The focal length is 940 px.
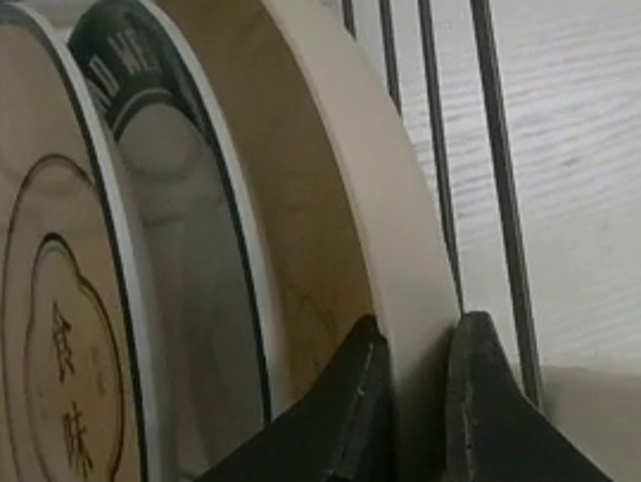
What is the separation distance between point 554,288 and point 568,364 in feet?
0.094

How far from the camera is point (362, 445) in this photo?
93mm

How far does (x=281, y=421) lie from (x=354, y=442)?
0.010m

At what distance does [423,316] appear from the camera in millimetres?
132

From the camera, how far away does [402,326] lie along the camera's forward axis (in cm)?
12.9

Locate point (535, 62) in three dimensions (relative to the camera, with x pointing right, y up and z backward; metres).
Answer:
(0.080, 0.066, -0.341)

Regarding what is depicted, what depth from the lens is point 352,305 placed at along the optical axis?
136 mm

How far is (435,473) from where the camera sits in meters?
0.084

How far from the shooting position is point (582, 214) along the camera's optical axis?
0.341m

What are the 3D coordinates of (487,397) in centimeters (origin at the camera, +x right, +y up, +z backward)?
(1.9, -1.7, -10.3)

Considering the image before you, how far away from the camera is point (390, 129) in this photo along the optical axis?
0.481 feet

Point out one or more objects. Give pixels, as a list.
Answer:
- white patterned plate (41, 324)
- plain cream plate (293, 143)
- dark-rimmed plate (183, 231)

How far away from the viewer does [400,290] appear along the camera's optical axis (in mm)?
132
